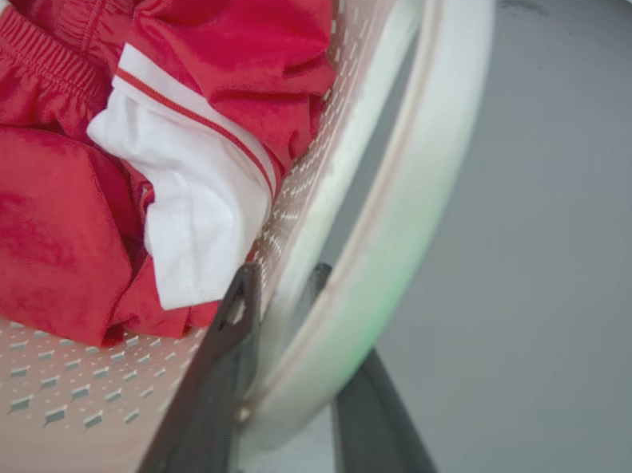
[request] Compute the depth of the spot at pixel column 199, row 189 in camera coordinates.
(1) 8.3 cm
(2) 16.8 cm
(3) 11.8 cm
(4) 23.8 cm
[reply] 2
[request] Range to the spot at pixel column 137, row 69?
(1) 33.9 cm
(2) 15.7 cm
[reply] 2
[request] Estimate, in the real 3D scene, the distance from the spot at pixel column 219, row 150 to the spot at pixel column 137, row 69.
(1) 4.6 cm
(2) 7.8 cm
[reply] 1
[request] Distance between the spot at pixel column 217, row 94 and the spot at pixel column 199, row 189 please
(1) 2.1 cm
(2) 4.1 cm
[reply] 2
